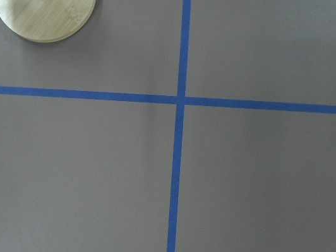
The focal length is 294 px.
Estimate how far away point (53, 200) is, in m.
0.367
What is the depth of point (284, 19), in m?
0.357
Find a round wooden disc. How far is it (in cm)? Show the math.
Pixel: (46, 19)
Endpoints: (3, 21), (86, 21)
Size in pixels = 86 − 3 = 83 px
Physical size ≈ 10.2 cm
Distance = focal length × physical size / size in pixels = 294 × 10.2 / 83 = 36.1 cm
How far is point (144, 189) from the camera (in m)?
0.363
